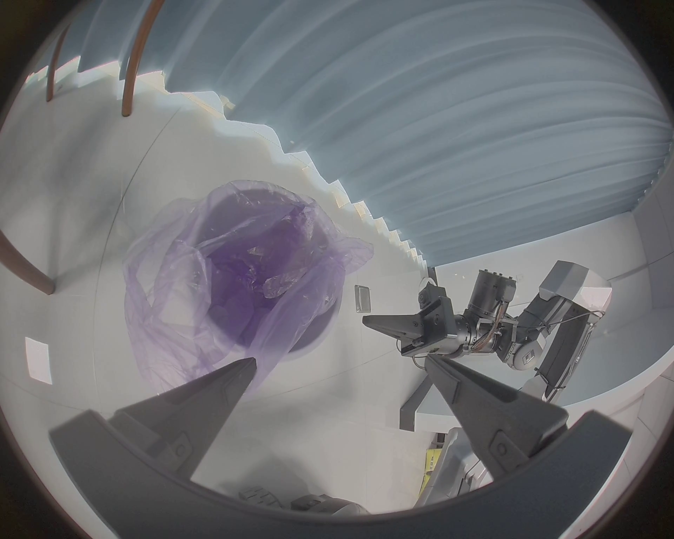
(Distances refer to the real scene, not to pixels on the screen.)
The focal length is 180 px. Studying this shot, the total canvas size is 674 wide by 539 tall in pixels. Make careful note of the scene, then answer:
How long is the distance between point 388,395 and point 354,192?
99.7cm

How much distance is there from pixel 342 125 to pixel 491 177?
0.709m

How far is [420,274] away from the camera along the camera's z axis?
160.6cm

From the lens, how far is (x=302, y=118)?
453mm

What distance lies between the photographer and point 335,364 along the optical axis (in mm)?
577

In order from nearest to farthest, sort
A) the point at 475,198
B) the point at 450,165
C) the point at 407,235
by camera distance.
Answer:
the point at 450,165
the point at 475,198
the point at 407,235

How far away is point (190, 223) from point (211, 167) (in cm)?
36.5

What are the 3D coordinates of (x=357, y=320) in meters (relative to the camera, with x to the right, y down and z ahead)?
(0.080, 0.202, 0.722)

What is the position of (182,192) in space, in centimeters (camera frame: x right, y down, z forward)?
(-34.6, -17.5, 30.9)

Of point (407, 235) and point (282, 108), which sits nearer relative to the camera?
point (282, 108)

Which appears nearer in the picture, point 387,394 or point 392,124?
point 392,124

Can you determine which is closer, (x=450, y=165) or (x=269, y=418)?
(x=269, y=418)

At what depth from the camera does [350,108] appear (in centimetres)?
42.2

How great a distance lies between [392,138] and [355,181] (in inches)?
10.38

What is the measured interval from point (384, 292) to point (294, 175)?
28.01 inches

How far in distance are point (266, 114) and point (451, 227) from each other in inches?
45.48

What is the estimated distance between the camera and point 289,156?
60.8 centimetres

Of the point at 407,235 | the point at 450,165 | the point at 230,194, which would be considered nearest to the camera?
the point at 230,194

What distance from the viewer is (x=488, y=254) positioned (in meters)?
1.494

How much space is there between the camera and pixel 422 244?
4.388 ft

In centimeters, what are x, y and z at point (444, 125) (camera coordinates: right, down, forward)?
(35.0, -47.4, 43.8)

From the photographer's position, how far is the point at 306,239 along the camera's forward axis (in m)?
0.267

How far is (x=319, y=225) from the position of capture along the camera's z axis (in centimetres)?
27.4
